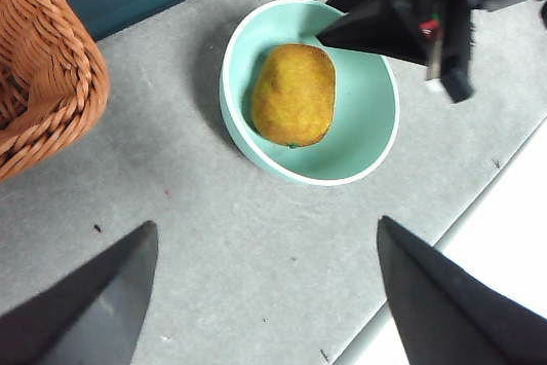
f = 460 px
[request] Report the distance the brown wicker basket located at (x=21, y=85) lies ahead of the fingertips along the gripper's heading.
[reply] Around 14.4 centimetres.
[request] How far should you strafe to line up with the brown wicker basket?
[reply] Left: 13.8 centimetres.
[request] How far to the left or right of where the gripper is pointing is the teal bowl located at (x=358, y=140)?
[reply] Right: 5.9 centimetres.
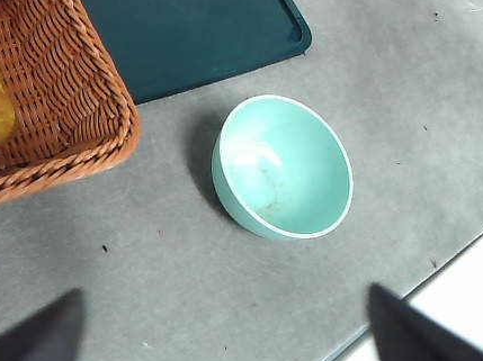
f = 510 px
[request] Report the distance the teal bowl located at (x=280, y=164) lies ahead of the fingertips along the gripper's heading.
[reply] Around 32.9 centimetres.
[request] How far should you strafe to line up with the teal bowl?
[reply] Right: 4.7 centimetres.
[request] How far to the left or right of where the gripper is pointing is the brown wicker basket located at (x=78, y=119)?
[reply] Left: 10.7 centimetres.
